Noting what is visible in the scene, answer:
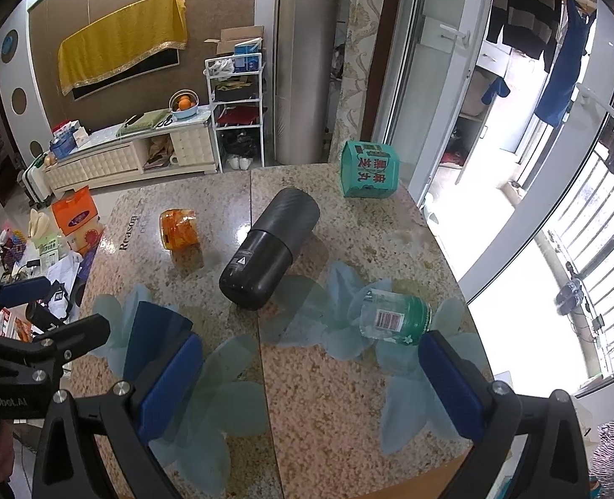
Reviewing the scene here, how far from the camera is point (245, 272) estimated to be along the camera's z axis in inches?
11.79

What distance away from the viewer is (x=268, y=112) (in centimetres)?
152.6

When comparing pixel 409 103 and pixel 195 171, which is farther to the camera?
pixel 195 171

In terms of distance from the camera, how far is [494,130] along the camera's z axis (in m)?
1.357

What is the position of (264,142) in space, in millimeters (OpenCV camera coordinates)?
(-289, -719, 1617)

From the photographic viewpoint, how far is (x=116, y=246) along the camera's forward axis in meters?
0.394

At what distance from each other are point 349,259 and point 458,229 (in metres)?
1.503

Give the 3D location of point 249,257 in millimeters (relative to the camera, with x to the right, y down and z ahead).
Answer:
(-70, 9, 309)

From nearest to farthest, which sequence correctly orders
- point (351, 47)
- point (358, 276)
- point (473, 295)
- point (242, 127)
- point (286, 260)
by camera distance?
point (286, 260) → point (358, 276) → point (473, 295) → point (351, 47) → point (242, 127)

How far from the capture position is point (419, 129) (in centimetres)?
138.1

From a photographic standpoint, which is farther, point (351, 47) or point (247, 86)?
point (247, 86)

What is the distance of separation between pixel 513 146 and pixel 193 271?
100.17 inches

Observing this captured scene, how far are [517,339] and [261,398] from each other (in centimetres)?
137.6

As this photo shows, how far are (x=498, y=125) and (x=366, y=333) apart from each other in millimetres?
1962

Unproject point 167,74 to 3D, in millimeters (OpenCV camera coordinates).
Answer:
(-1007, -1269, 1345)

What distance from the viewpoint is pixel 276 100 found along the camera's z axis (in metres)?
1.438

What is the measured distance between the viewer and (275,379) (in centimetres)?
28.6

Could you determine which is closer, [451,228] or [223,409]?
[223,409]

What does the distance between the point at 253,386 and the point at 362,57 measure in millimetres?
1464

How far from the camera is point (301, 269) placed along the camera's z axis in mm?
387

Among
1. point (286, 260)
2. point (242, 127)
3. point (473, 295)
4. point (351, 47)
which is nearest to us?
point (286, 260)

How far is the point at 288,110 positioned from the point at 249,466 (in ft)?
5.365

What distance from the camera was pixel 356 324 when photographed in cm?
33.7
